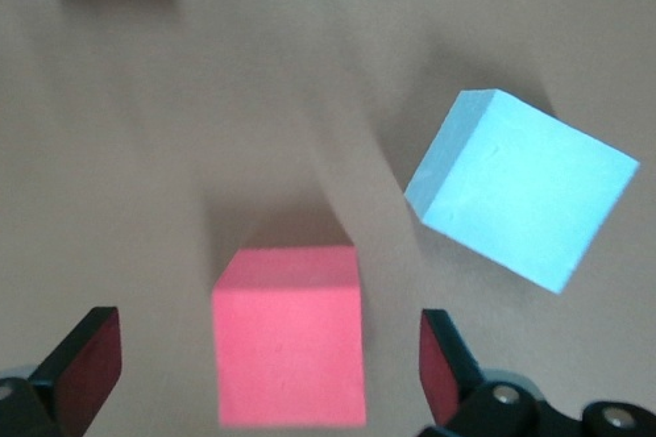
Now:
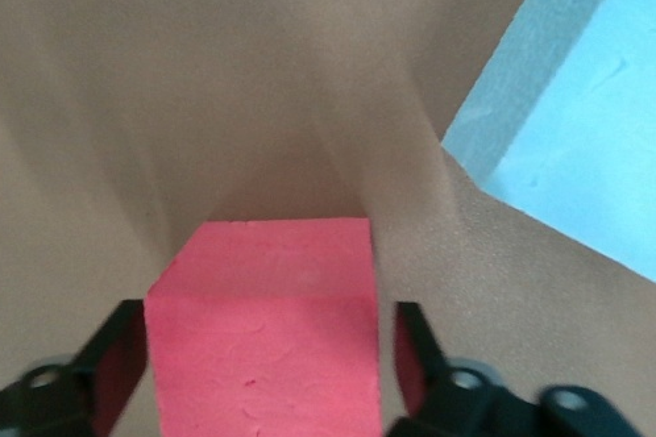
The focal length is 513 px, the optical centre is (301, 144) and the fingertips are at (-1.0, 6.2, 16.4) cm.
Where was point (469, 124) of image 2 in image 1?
[420, 181]
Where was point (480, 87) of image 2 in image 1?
[427, 157]
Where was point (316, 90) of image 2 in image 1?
[319, 158]
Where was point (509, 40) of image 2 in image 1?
[444, 127]
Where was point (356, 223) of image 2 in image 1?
[346, 247]
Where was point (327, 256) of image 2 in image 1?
[327, 266]
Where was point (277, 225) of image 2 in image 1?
[291, 251]
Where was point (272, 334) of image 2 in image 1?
[294, 316]
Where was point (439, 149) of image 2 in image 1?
[402, 198]
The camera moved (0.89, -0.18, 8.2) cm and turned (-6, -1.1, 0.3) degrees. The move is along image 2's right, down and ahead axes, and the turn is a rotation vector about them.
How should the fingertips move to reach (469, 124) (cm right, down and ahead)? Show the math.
Same point in image 1: (420, 181)
Lens distortion: small
With the camera's turn undone = (420, 181) rotated by (6, 1.1, -0.3) degrees = (430, 127)
Parallax in x = 430 - 469 = -39 px
Pixels from centre = 430 - 301 = 129 px
Depth = (focal length × move right - pixels from centre × move ahead) / parallax = (513 × 0.89 - 129 × 8.2) / (-39) = (456.57 - 1057.8) / (-39) = -601.23 / (-39) = 15.4 cm
Right of the camera = (x - centre x) × depth / focal length = (469 - 301) × 15.4 / 513 = 5.0 cm
Down from the camera = (y - centre y) × depth / focal length = (124 - 144) × 15.4 / 513 = -0.6 cm
Offset = (right, down, depth) - fingertips = (5.0, -0.6, 15.4) - (-1.0, 6.2, 16.4) = (6.0, -6.8, -1.0) cm
Between the fingers? no
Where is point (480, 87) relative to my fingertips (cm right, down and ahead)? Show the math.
Same point in image 1: (427, 157)
Lens distortion: small
With the camera's turn undone = (427, 157) rotated by (6, 1.1, -0.3) degrees = (438, 102)
Parallax in x = 438 - 480 = -42 px
Pixels from centre = 438 - 301 = 137 px
Depth = (focal length × move right - pixels from centre × move ahead) / parallax = (513 × 0.89 - 137 × 8.2) / (-42) = (456.57 - 1123.4) / (-42) = -666.83 / (-42) = 15.9 cm
Right of the camera = (x - centre x) × depth / focal length = (480 - 301) × 15.9 / 513 = 5.5 cm
Down from the camera = (y - centre y) × depth / focal length = (87 - 144) × 15.9 / 513 = -1.8 cm
Offset = (right, down, depth) - fingertips = (5.5, -1.8, 15.9) - (-1.0, 6.2, 16.4) = (6.5, -8.0, -0.5) cm
Between the fingers? no
